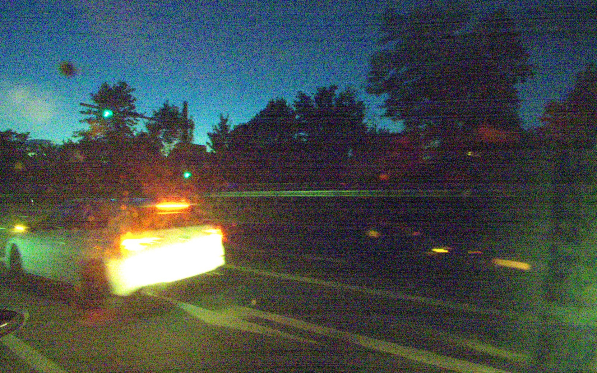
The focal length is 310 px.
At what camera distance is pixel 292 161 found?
47.2m

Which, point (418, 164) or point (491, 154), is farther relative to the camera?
point (491, 154)

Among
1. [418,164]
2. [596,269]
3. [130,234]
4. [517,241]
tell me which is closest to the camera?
[130,234]

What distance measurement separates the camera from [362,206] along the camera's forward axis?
14523 millimetres

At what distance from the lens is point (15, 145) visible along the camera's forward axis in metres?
49.1

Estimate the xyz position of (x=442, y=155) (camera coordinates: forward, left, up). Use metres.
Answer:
(16.41, -7.74, 1.91)

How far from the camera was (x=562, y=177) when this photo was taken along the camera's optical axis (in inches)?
521

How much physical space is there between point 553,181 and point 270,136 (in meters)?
38.4

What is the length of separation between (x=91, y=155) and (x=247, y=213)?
31.4 meters

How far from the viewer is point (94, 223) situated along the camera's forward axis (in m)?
4.20

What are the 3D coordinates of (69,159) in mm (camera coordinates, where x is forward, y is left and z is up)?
(37057, 27881, 3754)

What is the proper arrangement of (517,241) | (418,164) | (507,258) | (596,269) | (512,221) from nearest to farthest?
(596,269) → (507,258) → (517,241) → (512,221) → (418,164)

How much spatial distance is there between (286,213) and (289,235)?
4531 millimetres

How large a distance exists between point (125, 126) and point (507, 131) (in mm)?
40357

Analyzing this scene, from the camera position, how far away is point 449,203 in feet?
42.2

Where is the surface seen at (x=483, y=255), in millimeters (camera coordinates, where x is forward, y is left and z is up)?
(7887, -4758, -1561)

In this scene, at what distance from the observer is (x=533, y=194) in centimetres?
1133

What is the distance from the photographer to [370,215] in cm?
1386

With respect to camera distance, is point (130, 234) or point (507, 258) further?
point (507, 258)

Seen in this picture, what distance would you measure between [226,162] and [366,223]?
15178 millimetres

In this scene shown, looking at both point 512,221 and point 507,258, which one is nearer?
point 507,258

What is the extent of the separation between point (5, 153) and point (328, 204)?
5690 centimetres

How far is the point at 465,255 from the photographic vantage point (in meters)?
7.92
